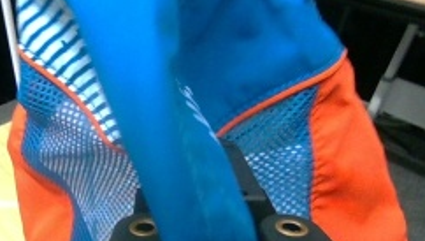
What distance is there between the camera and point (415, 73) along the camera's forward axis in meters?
1.673

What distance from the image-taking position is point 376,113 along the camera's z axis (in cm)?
166.9

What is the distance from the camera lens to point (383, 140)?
1.930 metres

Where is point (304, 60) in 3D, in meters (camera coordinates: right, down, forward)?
(0.029, -0.019, 0.132)

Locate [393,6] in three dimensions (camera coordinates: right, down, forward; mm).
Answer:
(418, -264, 983)

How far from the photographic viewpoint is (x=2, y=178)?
0.565 m

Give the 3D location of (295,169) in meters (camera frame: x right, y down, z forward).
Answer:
(0.027, 0.016, 0.129)

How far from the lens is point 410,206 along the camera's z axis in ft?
5.162

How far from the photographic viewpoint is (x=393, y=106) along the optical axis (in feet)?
5.374

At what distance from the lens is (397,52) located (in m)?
1.518

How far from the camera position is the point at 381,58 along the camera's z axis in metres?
1.986

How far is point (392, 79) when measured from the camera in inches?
62.27
